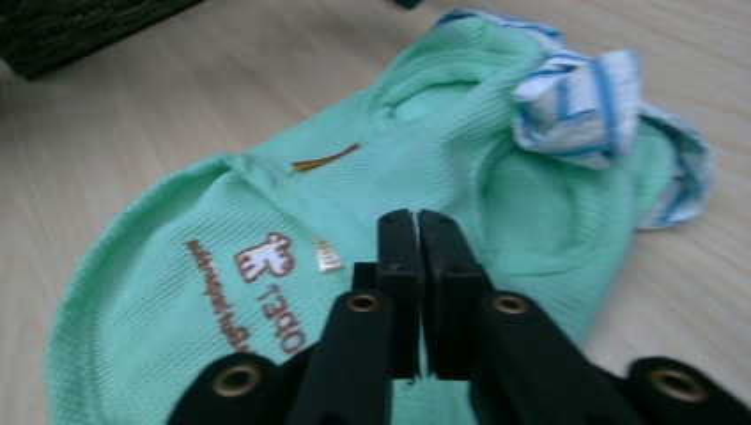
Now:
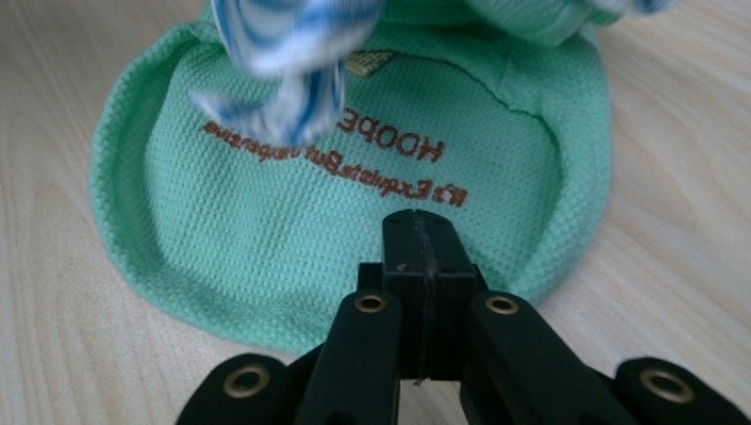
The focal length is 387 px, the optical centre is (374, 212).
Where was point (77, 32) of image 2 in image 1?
[70, 172]
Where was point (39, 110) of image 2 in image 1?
[32, 244]
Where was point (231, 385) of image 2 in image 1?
on the gripper
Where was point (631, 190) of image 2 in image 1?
hidden
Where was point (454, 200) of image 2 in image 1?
hidden
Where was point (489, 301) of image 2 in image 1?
on the gripper
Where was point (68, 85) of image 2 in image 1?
[58, 221]
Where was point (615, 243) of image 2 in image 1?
hidden
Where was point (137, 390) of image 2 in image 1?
out of view
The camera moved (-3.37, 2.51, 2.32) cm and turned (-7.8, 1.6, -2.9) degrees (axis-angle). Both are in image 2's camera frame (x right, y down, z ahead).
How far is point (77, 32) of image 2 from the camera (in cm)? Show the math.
Match in image 1: (70, 172)
Lens distortion: small
With the camera's turn undone = (70, 172) rotated by (7.8, -1.6, 2.9) degrees = (47, 99)
Disparity in y = 99 - 32 = 67 px
Pixels from centre = 99 - 212 = -113 px
Depth = (focal length * move down - pixels from centre * move ahead) / disparity = (387 * 2.51 - (-113) * 2.32) / 67 = (971.37 - (-262.16)) / 67 = 1233.53 / 67 = 18.4 cm
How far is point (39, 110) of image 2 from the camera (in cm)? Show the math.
Match in image 1: (32, 244)
Lens distortion: small
With the camera's turn undone = (32, 244) rotated by (7.8, -1.6, 2.9) degrees = (12, 173)
Disparity in y = 173 - 110 = 63 px
Pixels from centre = 173 - 212 = -39 px
Depth = (focal length * move down - pixels from centre * move ahead) / disparity = (387 * 2.51 - (-39) * 2.32) / 63 = (971.37 - (-90.48)) / 63 = 1061.85 / 63 = 16.9 cm
